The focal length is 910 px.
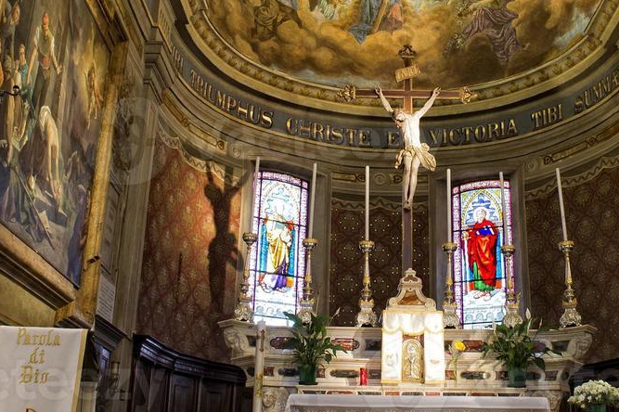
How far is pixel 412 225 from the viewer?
1560 centimetres

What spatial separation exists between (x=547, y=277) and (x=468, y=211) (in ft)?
6.86

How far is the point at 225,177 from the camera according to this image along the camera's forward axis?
600 inches

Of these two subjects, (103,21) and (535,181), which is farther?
(535,181)

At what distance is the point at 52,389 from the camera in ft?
13.5

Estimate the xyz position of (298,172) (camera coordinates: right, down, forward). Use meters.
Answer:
(-0.19, -0.62, 16.52)

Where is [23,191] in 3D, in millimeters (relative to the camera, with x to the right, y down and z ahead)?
(-2548, -146, 8470)

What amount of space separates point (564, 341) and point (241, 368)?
487cm

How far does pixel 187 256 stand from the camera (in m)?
14.0

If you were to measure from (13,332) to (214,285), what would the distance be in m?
10.5

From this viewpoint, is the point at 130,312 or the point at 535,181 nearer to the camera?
the point at 130,312

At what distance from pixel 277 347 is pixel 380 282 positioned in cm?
384

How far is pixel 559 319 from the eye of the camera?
14.7m

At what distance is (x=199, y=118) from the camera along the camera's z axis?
14.7m

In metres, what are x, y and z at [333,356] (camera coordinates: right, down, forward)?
(0.31, 1.81, 11.28)

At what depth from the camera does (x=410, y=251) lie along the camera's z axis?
13.7 meters

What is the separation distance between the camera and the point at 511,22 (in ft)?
55.0

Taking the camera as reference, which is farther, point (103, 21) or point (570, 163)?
point (570, 163)

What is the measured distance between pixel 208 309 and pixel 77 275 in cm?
423

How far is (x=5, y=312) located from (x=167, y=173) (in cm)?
540

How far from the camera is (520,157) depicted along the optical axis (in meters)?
16.0
